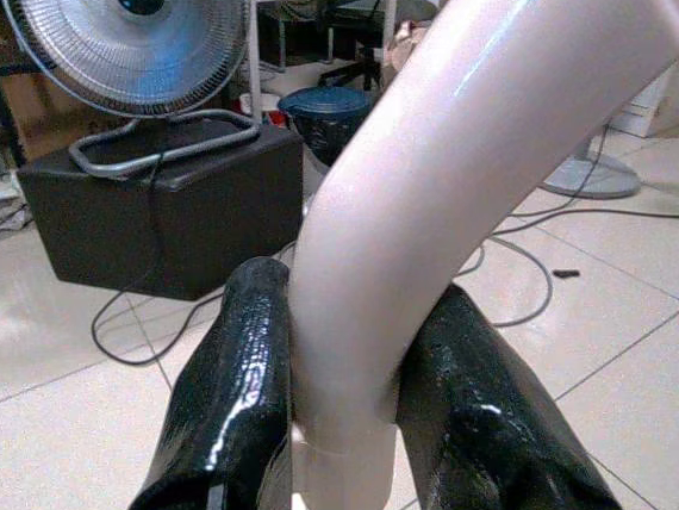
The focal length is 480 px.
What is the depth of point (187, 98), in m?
0.92
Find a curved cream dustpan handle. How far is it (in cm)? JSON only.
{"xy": [477, 141], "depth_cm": 5.8}
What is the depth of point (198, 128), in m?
1.05
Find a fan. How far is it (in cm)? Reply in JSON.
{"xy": [125, 24], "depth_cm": 84.5}
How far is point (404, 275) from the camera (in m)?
0.06
